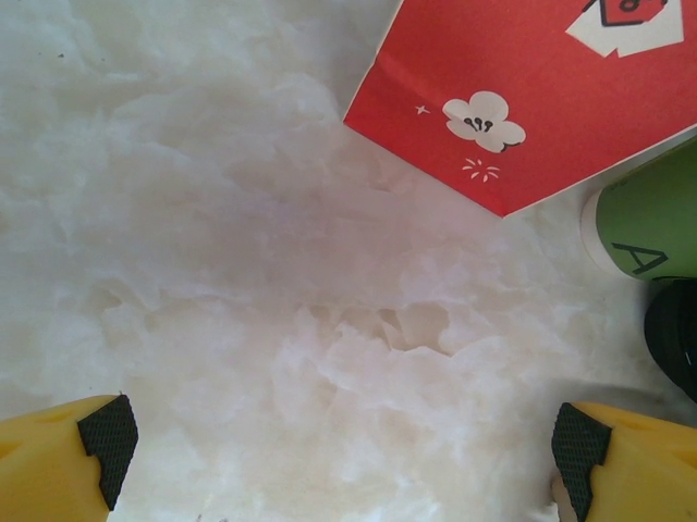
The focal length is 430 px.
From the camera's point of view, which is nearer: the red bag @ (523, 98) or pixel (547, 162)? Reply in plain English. Closer: the red bag @ (523, 98)
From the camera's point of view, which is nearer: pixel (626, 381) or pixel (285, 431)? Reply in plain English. Closer: pixel (285, 431)
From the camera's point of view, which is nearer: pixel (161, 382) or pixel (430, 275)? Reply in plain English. Closer: pixel (161, 382)
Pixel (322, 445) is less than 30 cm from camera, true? yes
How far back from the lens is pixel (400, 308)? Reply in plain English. Roughly 22.4 cm from the viewpoint.
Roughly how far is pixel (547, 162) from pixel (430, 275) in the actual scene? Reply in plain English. Looks like 8.0 cm.
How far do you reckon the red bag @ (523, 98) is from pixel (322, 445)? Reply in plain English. Estimated: 17.3 cm.
